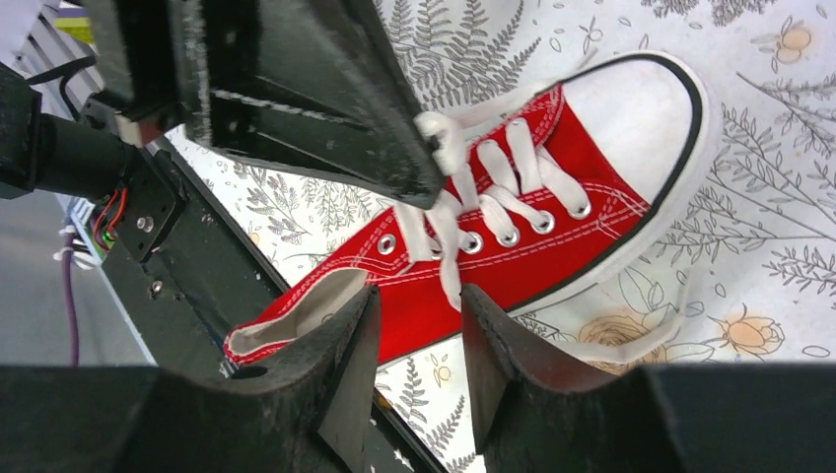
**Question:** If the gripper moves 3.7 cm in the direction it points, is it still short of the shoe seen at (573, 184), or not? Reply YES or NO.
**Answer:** YES.

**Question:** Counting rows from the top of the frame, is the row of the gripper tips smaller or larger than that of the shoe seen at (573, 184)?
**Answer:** Larger.

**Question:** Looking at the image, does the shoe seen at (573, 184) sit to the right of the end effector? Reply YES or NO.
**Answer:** YES.

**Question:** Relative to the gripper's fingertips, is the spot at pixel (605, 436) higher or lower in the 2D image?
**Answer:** Lower.

